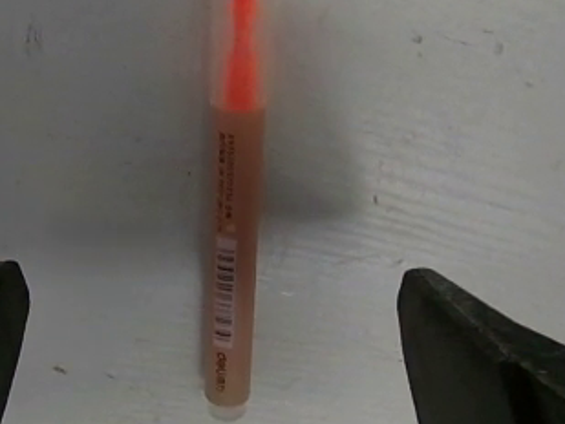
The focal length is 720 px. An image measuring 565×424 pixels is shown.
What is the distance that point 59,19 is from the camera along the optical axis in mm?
140

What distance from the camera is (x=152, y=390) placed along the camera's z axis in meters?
0.182

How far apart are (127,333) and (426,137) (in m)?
0.085

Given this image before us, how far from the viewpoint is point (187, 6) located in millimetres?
142

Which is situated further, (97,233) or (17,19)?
(97,233)

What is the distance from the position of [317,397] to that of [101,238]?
73 mm

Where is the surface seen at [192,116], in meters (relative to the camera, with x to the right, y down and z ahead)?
(-0.019, -0.020, 0.152)

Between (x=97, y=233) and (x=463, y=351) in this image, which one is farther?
(x=97, y=233)

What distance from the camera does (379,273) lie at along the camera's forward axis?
17.8 cm

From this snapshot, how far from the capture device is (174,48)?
0.477 feet

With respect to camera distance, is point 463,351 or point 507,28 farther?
point 507,28

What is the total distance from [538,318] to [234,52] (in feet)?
0.359

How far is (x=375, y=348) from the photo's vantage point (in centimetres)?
18.8

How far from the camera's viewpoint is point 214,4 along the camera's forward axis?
142 mm

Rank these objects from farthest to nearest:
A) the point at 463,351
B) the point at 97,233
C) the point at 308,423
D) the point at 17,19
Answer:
1. the point at 308,423
2. the point at 97,233
3. the point at 17,19
4. the point at 463,351

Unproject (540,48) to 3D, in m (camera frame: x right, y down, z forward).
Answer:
(0.056, -0.036, 0.160)

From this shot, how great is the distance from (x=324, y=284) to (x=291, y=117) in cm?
4.4

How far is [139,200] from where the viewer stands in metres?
0.159

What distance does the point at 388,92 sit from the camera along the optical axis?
15.8 centimetres

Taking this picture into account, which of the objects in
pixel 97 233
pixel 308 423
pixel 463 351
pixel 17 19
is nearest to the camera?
pixel 463 351

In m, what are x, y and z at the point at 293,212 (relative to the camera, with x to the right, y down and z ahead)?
(0.002, 0.000, 0.167)
